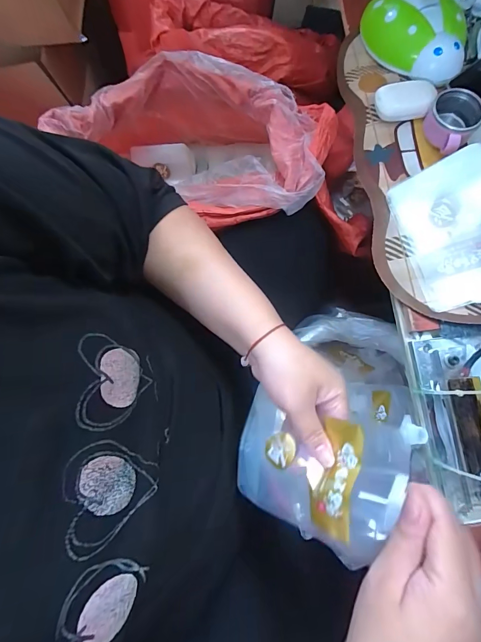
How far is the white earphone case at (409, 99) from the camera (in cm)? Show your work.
Opposite edges: (374, 105), (437, 96)
Actual span ≈ 9.4 cm
Apparent span = sqrt((437 - 374)^2 + (105 - 96)^2) = 64 px
Focal length ≈ 340 px
Distance from the camera = focal length * actual span / apparent span = 340 * 9.4 / 64 = 49.9 cm
